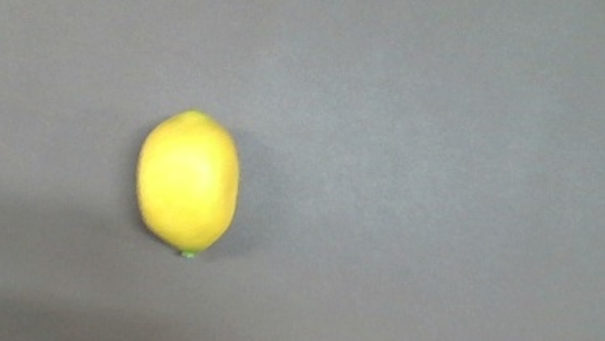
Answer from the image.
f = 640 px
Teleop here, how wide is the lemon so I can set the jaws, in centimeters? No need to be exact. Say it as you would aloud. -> Six centimetres
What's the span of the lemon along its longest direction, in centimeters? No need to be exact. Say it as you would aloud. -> Nine centimetres
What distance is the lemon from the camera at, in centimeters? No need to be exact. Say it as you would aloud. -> Thirty-seven centimetres
